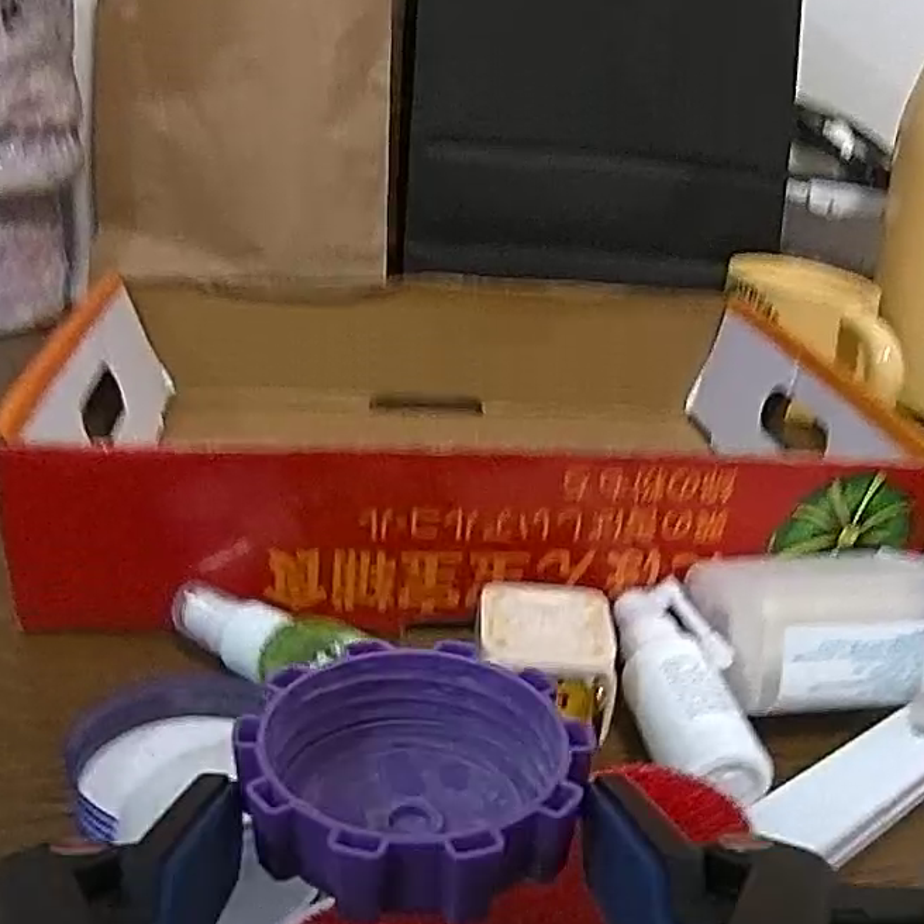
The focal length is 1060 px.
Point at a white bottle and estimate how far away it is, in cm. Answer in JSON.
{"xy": [692, 723], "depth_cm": 28.2}
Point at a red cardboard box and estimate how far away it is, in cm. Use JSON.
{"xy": [371, 457], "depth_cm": 32.2}
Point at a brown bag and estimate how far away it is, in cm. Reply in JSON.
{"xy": [238, 55], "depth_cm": 63.8}
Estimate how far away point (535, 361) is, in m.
0.551
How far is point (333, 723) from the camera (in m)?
0.164
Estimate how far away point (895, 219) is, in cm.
60.5
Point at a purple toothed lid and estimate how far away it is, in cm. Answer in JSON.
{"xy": [403, 781], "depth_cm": 16.1}
